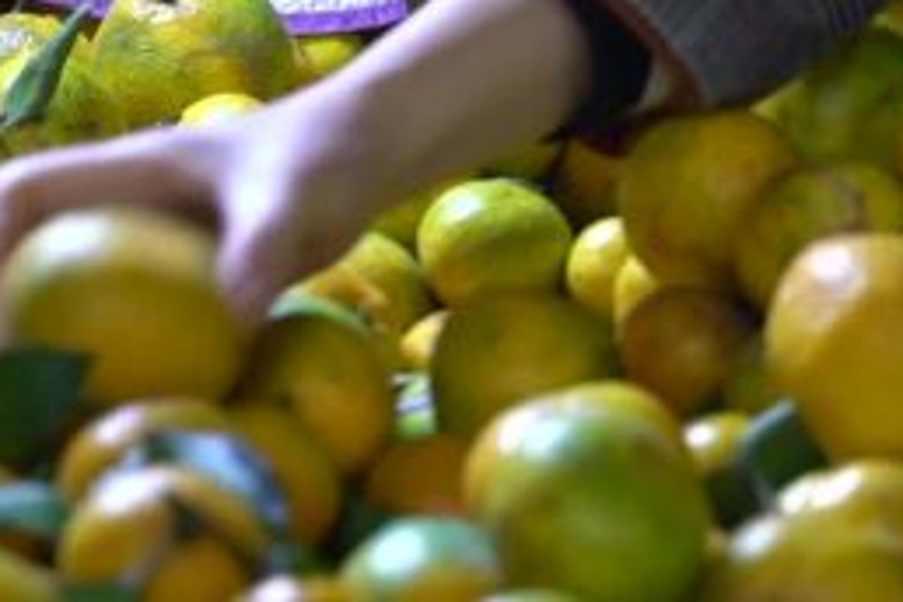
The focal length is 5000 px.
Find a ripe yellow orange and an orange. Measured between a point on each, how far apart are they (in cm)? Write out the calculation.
Ripe yellow orange: at (887, 351), depth ≈ 146.4 cm
Orange: at (124, 302), depth ≈ 146.5 cm
Difference in the image plane ≈ 22.4 cm
Depth difference = 146.5 − 146.4 = 0.1 cm
Distance = √(difference in the image plane² + depth difference²) = √(22.4² + 0.1²) = 22.4 cm
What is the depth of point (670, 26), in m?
1.638
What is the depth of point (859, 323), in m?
1.468
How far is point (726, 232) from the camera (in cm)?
162.9
